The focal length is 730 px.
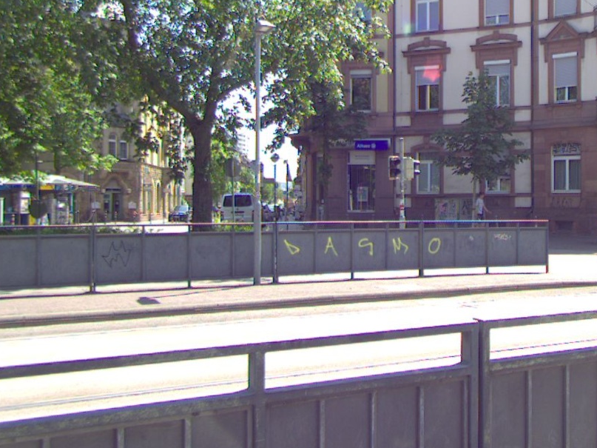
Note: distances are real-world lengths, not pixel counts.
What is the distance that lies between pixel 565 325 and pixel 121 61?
46.9 feet

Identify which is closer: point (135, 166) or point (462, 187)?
point (462, 187)

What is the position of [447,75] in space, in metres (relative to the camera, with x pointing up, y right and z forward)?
(6.57, 6.92, 32.89)

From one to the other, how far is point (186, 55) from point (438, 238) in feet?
33.6

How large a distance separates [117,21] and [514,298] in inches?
524

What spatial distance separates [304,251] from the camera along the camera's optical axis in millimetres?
12532

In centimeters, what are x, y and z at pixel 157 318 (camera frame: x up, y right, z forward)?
(-111, -171, 937)

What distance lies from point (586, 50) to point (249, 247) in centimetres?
2253

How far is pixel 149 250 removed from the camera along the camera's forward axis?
457 inches

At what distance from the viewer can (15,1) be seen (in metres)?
16.6

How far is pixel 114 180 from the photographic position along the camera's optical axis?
67913 mm

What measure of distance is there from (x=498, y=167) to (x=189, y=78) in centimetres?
1556

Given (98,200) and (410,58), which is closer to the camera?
(410,58)

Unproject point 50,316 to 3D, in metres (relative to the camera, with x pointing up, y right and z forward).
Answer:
(-1.05, -2.91, 9.23)

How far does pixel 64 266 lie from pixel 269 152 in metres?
21.9

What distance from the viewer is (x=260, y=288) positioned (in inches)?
426

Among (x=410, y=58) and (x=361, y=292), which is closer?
(x=361, y=292)

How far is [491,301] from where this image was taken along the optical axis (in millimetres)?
10255

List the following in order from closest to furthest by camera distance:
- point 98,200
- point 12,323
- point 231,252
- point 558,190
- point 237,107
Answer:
point 12,323 → point 231,252 → point 237,107 → point 558,190 → point 98,200

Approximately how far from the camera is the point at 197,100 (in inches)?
850

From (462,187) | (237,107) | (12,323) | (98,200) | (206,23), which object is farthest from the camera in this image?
(98,200)

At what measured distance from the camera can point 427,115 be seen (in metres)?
33.5

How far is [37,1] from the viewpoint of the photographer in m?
16.5
